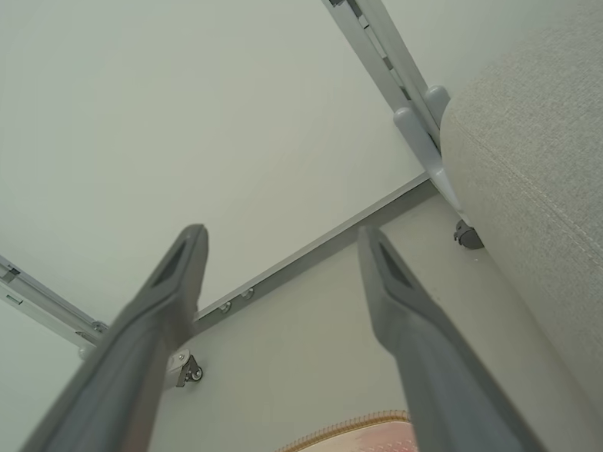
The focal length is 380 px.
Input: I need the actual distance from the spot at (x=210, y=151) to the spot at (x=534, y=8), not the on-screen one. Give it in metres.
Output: 0.649 metres
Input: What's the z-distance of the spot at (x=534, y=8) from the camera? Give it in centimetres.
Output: 66.2 centimetres
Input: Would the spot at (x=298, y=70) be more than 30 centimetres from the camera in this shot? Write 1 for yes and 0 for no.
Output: 1
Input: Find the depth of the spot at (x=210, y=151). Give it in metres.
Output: 0.769 metres
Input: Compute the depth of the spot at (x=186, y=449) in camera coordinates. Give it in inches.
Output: 32.9 inches
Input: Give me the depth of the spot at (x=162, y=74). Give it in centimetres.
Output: 67.6 centimetres
